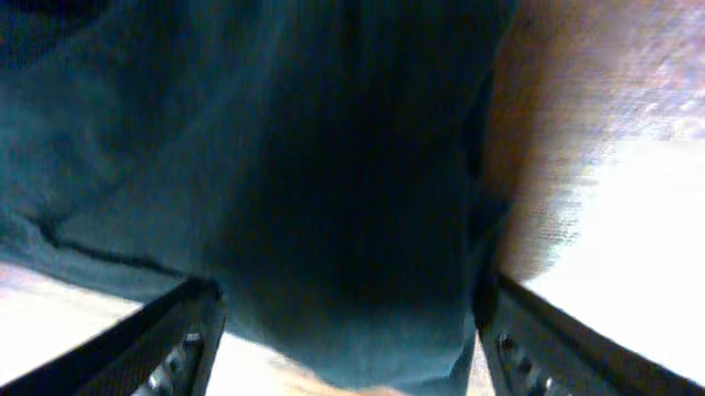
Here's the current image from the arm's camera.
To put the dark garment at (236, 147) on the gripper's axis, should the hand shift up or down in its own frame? It's up.
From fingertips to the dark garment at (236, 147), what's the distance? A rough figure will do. 0.06 m, roughly.
